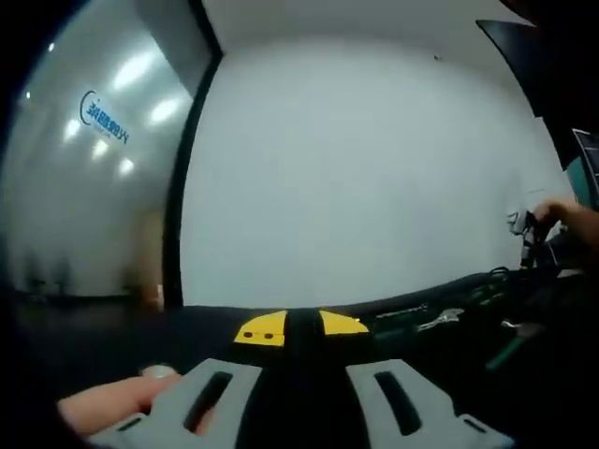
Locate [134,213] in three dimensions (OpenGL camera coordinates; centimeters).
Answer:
(-55.3, 3.5, -47.5)

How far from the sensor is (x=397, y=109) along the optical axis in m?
0.748

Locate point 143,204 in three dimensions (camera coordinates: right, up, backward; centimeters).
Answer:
(-55.3, 6.9, -52.2)

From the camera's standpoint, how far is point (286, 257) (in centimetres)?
64.8

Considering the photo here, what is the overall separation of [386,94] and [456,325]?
1.003 m

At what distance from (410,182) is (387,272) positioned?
352mm

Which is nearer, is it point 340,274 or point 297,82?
point 340,274

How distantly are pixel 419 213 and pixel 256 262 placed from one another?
2.014ft

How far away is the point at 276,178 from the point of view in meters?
0.707

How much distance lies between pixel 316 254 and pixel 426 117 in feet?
2.783

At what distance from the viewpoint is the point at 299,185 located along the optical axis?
0.696 m

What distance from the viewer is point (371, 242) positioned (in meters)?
0.641

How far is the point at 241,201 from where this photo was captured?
0.697m

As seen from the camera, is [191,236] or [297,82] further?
[297,82]

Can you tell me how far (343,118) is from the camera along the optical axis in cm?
74.7

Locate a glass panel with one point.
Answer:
(93,159)

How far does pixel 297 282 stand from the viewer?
0.630 meters
